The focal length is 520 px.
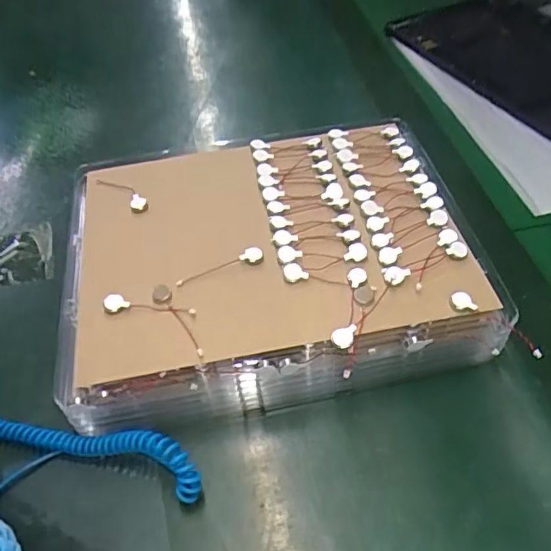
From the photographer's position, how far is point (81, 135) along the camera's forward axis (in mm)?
414

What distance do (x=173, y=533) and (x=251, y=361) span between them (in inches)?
3.20

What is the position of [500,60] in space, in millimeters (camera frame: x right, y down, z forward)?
(189, -182, 440)

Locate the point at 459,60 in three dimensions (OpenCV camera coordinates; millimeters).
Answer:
(156, -183, 443)

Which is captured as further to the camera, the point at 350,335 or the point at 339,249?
the point at 339,249

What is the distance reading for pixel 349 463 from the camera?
0.24 meters

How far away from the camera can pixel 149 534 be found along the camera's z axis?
225mm

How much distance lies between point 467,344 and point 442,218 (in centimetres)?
6.6

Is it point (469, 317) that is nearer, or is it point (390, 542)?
point (390, 542)

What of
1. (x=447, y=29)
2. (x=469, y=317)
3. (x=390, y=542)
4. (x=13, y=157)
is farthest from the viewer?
(x=447, y=29)

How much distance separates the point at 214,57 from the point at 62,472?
337 mm

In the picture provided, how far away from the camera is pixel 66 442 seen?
245 millimetres

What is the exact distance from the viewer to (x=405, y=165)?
29.8 centimetres

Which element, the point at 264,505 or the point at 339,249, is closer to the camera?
the point at 264,505

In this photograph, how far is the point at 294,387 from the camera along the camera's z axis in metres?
0.25

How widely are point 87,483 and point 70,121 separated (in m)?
0.30

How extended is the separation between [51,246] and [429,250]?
23.4cm

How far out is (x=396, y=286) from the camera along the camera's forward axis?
9.84 inches

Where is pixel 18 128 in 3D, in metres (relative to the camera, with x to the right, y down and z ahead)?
(-0.218, -0.125, 0.444)

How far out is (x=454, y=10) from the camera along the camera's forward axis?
1.570ft

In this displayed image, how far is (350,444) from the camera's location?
0.24 meters

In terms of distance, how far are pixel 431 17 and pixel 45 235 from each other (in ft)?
1.24

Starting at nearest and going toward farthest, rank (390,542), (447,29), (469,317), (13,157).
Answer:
1. (390,542)
2. (469,317)
3. (13,157)
4. (447,29)
